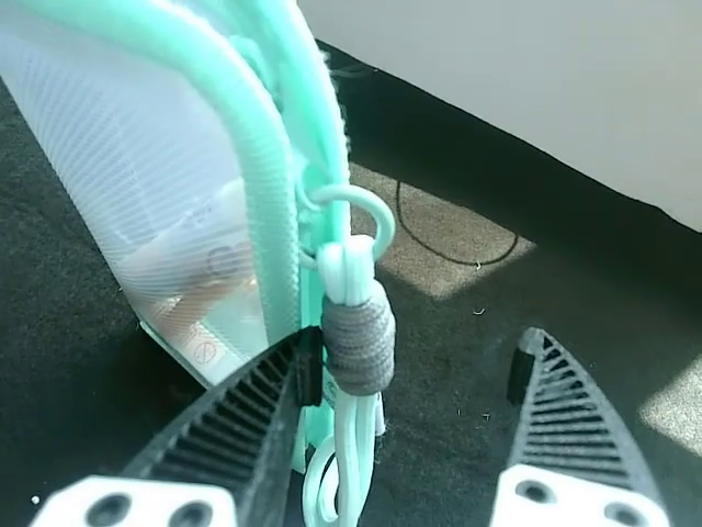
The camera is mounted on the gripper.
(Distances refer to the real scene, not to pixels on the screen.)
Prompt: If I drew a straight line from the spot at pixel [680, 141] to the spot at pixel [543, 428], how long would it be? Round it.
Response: 15 in

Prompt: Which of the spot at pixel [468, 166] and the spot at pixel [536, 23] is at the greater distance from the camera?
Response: the spot at pixel [468, 166]

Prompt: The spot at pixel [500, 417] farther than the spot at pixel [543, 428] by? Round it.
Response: 8 in

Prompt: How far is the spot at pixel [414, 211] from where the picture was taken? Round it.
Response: 15 in

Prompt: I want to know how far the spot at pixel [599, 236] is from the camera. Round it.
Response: 16 in

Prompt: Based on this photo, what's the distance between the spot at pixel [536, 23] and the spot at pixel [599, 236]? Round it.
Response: 7 in

